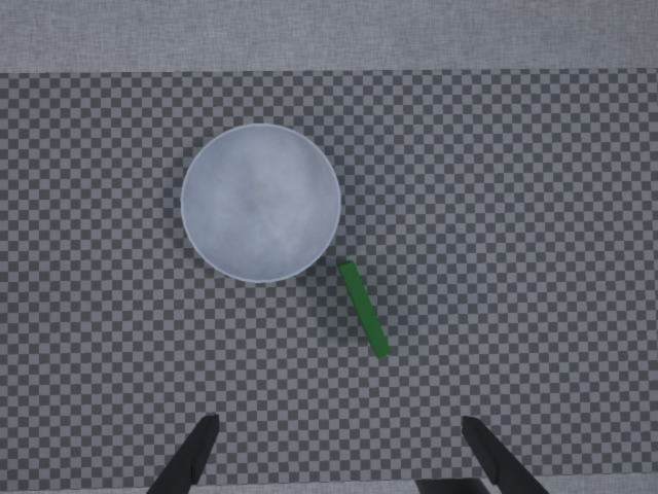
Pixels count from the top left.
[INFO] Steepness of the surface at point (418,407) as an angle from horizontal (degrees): 0°
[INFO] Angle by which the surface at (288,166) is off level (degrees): 30°
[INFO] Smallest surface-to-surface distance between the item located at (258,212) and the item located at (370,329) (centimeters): 2 cm
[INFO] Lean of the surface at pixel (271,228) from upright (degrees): 90°
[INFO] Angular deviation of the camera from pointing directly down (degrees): 2°
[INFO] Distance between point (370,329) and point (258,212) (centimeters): 20 cm
